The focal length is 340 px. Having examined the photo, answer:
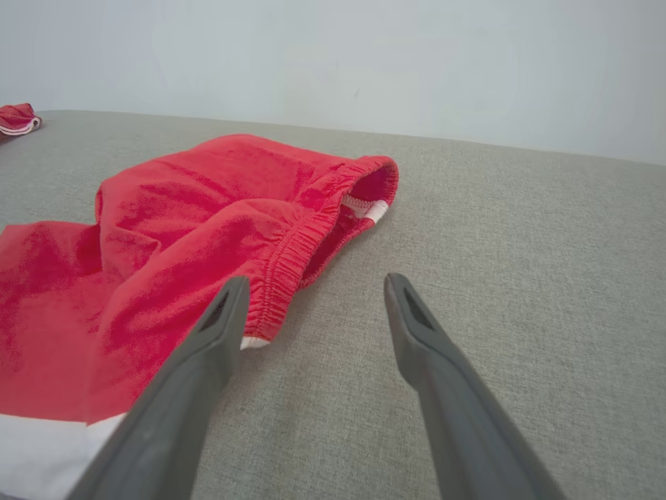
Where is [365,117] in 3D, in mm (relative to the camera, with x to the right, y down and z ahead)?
(55, -218, 578)

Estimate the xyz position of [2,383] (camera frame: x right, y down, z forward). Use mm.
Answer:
(-181, 72, 172)

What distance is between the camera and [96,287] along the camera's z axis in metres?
0.214

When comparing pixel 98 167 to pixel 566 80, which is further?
pixel 566 80

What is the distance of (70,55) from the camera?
662 mm

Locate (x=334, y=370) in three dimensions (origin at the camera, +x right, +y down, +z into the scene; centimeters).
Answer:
(0.1, 6.4, 17.4)

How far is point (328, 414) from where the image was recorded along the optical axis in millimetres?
159

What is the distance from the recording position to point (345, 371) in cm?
17.3

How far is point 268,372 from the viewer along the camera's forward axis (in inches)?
6.87

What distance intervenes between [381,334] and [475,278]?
76 millimetres

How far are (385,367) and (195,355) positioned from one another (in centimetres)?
12.0

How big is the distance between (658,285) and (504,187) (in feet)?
0.437

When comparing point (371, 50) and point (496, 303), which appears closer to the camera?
point (496, 303)

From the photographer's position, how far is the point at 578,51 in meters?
0.449

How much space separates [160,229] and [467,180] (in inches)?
10.01

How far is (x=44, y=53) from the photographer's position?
0.674m

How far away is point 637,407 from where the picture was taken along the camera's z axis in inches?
6.06

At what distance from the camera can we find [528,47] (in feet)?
1.522

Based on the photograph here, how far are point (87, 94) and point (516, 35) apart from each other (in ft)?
2.576

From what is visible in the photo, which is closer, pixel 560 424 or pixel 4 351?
pixel 560 424

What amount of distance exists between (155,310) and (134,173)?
10.4 cm

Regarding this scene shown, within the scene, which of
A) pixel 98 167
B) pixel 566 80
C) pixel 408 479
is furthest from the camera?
pixel 566 80

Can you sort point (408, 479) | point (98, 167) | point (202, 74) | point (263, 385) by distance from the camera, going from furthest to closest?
point (202, 74), point (98, 167), point (263, 385), point (408, 479)
